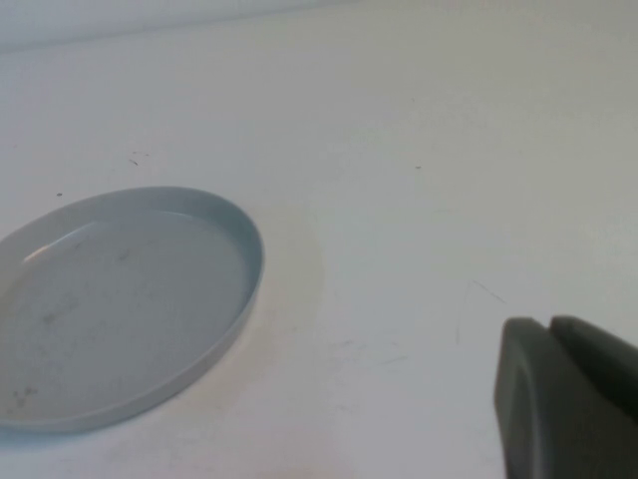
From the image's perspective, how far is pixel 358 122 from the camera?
20.03 inches

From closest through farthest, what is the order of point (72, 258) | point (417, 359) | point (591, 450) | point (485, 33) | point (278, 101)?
point (591, 450) < point (417, 359) < point (72, 258) < point (278, 101) < point (485, 33)

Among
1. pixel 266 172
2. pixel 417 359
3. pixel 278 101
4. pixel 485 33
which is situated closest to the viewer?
pixel 417 359

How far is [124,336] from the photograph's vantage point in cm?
33.7

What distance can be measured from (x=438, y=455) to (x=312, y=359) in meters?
0.080

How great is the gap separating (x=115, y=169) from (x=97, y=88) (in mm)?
190

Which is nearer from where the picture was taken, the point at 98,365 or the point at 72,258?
the point at 98,365

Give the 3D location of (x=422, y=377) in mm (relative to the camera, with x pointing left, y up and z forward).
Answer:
(-51, -60, 293)

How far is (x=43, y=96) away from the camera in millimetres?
641

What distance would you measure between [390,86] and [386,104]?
0.037 meters

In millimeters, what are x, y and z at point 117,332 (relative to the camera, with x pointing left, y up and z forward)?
(112, -45, 339)

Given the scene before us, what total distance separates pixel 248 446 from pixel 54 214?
0.758ft

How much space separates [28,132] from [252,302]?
0.363 meters

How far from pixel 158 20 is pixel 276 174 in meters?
0.423

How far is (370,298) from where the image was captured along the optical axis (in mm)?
340

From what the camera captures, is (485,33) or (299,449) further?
(485,33)

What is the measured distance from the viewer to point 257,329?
0.331 metres

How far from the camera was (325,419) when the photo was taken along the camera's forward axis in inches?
11.04

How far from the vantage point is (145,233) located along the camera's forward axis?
41.0 centimetres

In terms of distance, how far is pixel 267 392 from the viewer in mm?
297

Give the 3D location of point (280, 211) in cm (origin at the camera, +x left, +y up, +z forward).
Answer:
(2.5, 2.9, 41.9)

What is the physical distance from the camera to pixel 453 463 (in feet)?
0.841

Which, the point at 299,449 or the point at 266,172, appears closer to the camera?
the point at 299,449
